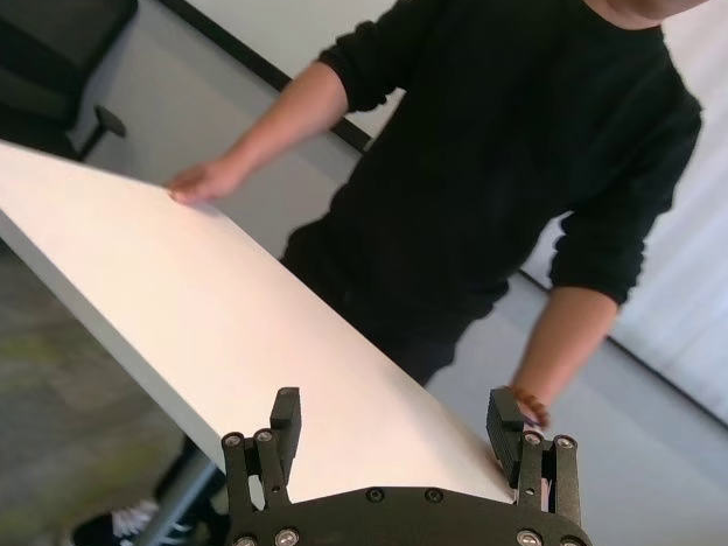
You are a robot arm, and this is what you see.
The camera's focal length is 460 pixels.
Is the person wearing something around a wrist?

Yes, there is a brown beaded bracelet on one wrist.

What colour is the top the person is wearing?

Black

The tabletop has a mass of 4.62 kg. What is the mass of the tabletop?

4.62 kg

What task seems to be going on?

A person seems to be holding or moving a tabletop by its edge in front of the gripper.

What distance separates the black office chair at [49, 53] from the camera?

Roughly 1.580 m.

